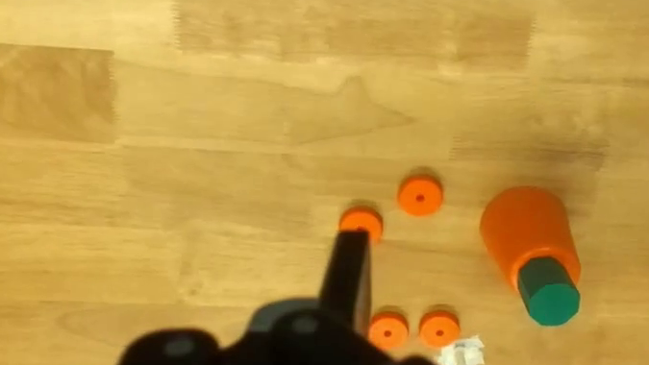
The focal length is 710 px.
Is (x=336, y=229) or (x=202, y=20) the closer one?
(x=202, y=20)

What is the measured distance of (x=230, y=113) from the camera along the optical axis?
0.57m

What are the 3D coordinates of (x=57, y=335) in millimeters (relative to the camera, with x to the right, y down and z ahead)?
(-236, 137, 674)

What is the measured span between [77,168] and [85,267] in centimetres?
9.4

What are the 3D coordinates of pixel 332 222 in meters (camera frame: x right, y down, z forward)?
(0.008, 0.034, 0.613)

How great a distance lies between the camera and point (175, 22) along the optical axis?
54.6 centimetres

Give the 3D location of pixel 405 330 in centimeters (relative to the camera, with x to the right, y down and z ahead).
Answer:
(7.5, 13.7, 64.9)

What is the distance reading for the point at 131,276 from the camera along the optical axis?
64.4 cm

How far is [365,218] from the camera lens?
598mm

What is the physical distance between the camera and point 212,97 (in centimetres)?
56.9

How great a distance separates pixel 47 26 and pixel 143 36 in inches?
2.69

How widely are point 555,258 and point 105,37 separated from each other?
377 mm

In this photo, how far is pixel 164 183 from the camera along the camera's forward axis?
604 millimetres

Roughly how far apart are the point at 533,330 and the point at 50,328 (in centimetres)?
43.9

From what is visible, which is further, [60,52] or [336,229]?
[336,229]

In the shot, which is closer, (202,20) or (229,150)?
(202,20)

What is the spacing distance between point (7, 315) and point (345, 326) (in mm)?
625

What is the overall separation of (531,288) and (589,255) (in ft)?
0.50

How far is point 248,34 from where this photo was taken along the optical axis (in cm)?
54.6

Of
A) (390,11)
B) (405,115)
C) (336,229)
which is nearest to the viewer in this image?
(390,11)

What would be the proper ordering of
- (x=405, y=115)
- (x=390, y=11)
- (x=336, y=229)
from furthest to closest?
(x=336, y=229)
(x=405, y=115)
(x=390, y=11)

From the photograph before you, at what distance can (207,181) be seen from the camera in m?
0.60

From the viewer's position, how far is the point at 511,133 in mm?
569
